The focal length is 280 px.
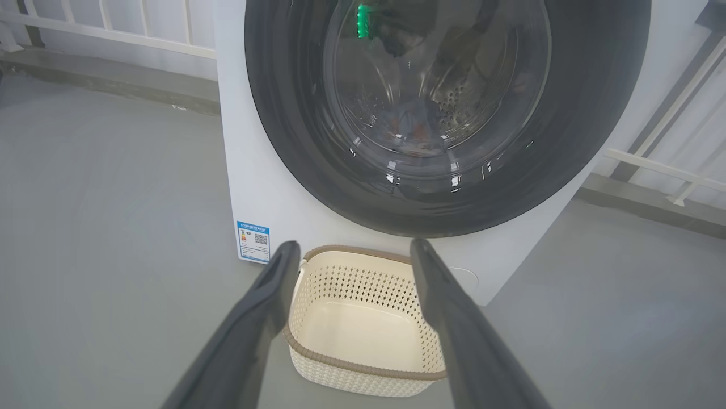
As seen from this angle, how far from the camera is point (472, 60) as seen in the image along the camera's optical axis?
352 mm

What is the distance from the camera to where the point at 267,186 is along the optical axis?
1.525ft

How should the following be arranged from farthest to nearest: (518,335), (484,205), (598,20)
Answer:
(518,335) > (484,205) > (598,20)

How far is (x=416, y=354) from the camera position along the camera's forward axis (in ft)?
1.480

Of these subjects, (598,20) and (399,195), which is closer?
(598,20)

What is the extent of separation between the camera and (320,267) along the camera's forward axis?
1.712 feet

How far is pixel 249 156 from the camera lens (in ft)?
1.418

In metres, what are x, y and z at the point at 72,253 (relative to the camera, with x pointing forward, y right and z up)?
(0.471, -0.521, -0.103)

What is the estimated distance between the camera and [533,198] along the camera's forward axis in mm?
381

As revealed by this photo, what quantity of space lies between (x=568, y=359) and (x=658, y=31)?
58.2cm

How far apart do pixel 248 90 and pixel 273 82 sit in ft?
0.172

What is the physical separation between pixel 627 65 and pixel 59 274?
85.1cm

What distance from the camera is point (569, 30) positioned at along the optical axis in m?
0.289

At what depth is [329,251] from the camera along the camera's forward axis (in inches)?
20.28

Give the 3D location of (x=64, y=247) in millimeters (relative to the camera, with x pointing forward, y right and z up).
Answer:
(474, -541, -94)

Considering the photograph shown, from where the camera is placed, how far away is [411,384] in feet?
1.200

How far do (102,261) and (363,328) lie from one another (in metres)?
0.488

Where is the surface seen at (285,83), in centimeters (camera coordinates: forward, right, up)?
(34.0, -9.5, 13.9)

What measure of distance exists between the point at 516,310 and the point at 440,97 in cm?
52.3

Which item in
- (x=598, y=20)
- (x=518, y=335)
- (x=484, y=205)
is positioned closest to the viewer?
(x=598, y=20)

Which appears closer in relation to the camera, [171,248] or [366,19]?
[366,19]

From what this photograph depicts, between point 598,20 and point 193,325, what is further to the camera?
point 193,325
